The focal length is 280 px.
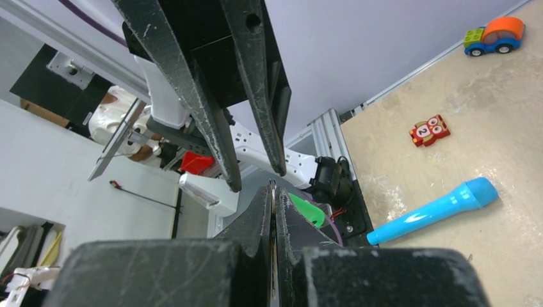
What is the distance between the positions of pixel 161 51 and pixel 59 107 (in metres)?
1.067

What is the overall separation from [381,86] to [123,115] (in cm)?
131.3

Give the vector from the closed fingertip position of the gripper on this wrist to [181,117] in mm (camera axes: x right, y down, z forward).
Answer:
(-151, -91, 299)

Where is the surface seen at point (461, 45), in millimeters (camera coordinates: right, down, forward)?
(437, -265, 649)

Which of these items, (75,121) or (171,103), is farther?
(75,121)

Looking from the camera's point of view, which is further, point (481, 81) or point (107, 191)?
point (107, 191)

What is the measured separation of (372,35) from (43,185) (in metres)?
2.621

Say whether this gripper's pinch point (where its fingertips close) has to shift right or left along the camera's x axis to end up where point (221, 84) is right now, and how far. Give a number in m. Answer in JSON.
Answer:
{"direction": "left", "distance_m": 0.035}

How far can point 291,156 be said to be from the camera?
1.829ft

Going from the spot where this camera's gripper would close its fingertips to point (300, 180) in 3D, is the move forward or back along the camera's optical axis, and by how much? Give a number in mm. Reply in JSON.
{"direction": "forward", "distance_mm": 412}

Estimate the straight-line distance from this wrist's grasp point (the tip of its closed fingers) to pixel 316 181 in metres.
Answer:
0.423

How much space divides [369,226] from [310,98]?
0.403 metres

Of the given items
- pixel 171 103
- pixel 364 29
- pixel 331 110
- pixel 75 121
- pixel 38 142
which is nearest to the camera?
pixel 171 103

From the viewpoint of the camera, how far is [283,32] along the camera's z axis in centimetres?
66.7

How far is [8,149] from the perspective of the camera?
83.70 inches

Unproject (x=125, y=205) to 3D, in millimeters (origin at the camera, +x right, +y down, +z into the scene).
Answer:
(-1425, 455, 2598)

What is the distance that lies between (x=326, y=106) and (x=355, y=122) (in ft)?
0.382

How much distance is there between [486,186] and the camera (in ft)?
1.465

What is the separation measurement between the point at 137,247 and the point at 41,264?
256.6cm

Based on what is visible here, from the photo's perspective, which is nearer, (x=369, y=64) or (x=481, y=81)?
(x=481, y=81)

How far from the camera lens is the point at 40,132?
236.3 cm

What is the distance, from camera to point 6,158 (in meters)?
2.084

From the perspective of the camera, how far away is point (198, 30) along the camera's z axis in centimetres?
15.9

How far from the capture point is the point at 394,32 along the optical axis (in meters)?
0.670

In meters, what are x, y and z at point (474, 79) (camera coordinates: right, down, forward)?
(0.420, -0.166, 0.585)

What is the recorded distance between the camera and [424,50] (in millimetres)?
703

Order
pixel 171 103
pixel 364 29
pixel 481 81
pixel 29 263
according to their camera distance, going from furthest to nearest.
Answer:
pixel 29 263 > pixel 364 29 > pixel 481 81 > pixel 171 103
